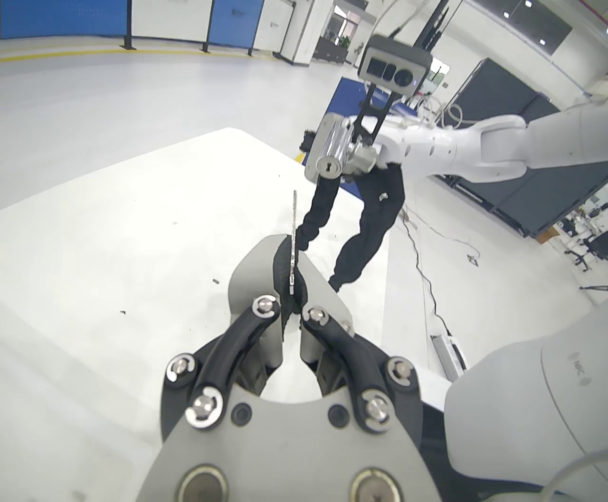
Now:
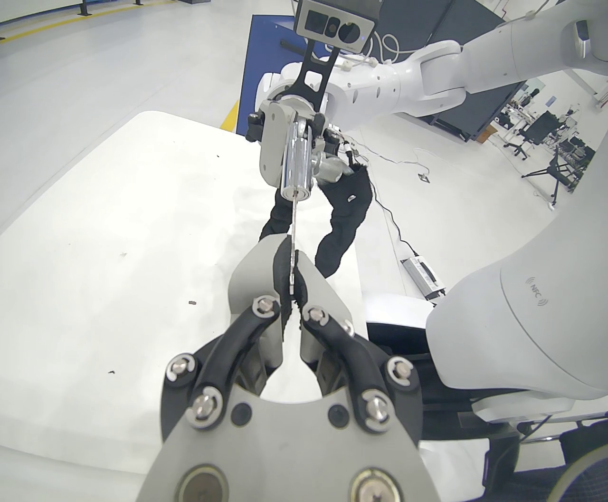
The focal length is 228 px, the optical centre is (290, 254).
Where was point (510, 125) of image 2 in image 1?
[574, 233]
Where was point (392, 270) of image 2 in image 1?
[419, 342]
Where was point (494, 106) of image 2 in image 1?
[559, 209]
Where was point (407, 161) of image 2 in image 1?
[457, 239]
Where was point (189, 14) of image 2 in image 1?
[288, 71]
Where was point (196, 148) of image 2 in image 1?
[264, 164]
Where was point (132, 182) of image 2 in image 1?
[203, 173]
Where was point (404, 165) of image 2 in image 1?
[454, 242]
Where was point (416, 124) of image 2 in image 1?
[474, 208]
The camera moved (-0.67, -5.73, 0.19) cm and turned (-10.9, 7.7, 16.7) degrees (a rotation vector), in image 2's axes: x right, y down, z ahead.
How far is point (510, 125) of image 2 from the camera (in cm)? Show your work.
Same point in image 1: (574, 233)
Lens distortion: too large to triangulate
Depth by eye ≈ 429.5 cm
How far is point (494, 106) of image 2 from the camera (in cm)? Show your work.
Same point in image 1: (559, 209)
Lens distortion: too large to triangulate
Depth by eye ≈ 325.3 cm
